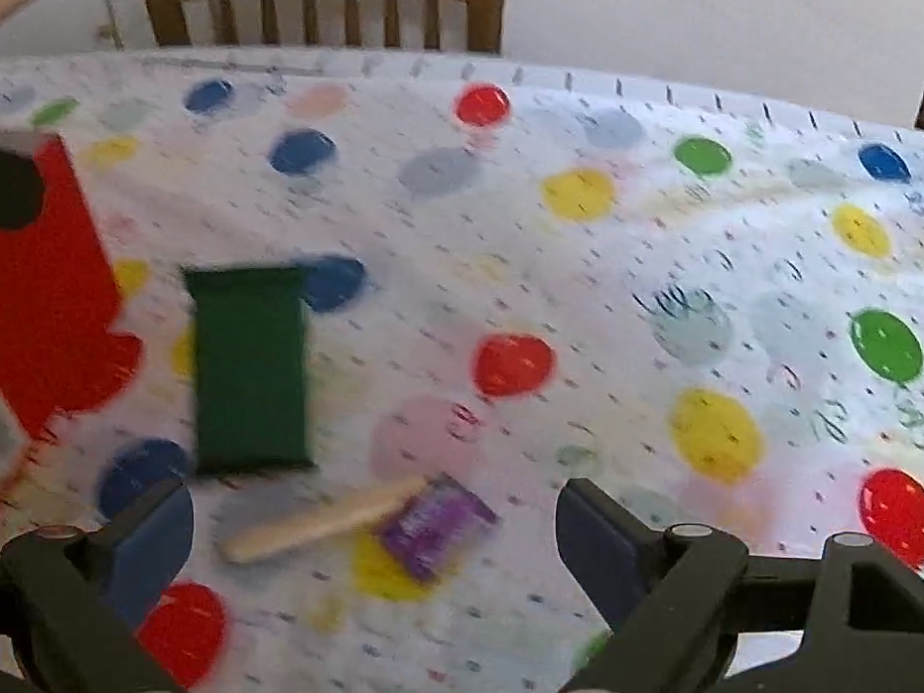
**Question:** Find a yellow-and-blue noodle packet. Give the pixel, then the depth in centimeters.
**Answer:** Can't see any yellow-and-blue noodle packet.

